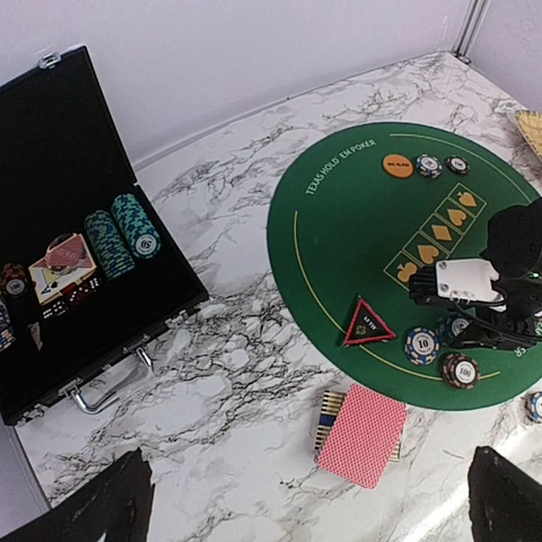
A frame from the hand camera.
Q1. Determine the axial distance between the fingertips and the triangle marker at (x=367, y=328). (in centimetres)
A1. 30.7 centimetres

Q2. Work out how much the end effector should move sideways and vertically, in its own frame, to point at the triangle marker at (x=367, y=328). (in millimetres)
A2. Right: 70 millimetres, down: 145 millimetres

